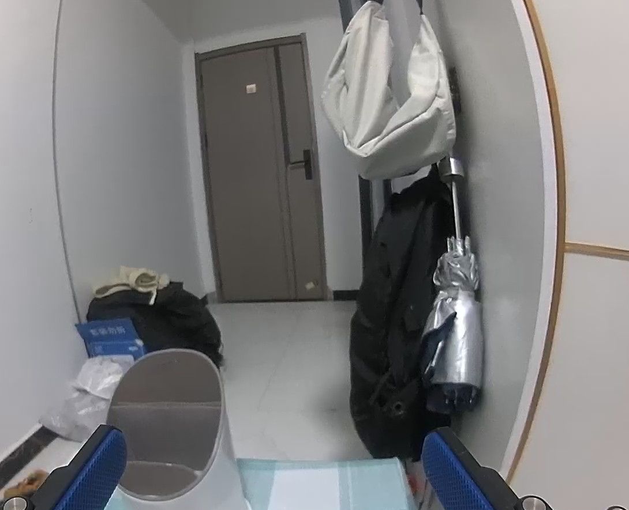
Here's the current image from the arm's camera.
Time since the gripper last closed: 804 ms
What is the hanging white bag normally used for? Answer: Carrying personal belongings
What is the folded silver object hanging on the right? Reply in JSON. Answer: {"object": "umbrella"}
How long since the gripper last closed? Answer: The gripper last closed 804 ms ago.
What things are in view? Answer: There is a door, a hanging white bag, dark clothing, a silver umbrella, a white open-topped container, a blue box and a light blue and white cloth.
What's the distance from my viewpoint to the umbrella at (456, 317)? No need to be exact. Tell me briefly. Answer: The camera is separated from the umbrella at (456, 317) by 42 centimetres.
